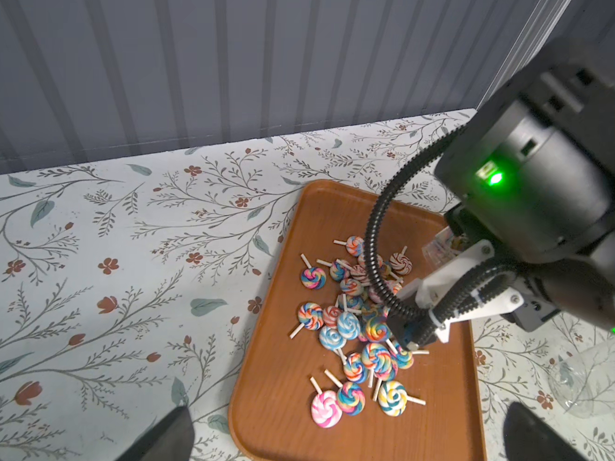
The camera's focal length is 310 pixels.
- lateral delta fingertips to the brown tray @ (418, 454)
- Right 6.2 cm.
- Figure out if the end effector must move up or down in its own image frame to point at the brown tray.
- Down.
